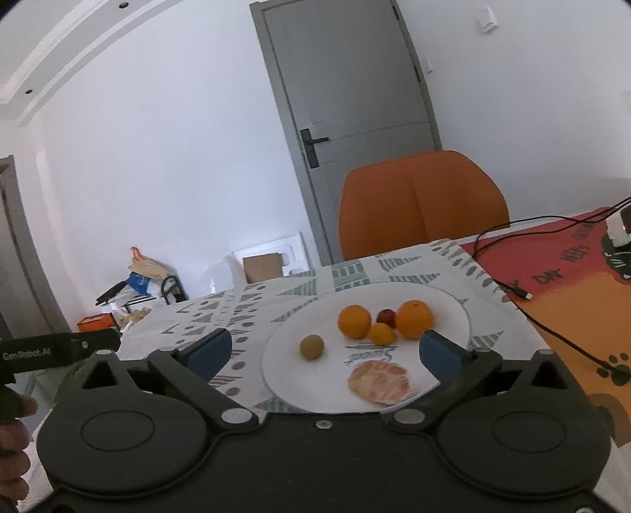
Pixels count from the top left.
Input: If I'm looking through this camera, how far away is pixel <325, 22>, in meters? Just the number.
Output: 1.348
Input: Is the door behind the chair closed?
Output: Yes, the door behind the chair is closed.
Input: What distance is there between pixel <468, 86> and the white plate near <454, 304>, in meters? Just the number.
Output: 1.223
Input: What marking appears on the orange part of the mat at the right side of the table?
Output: A dark paw print is visible on the orange part of the mat.
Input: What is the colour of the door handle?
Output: Black
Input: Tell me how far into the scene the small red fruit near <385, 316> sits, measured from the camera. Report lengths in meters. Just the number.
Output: 0.322
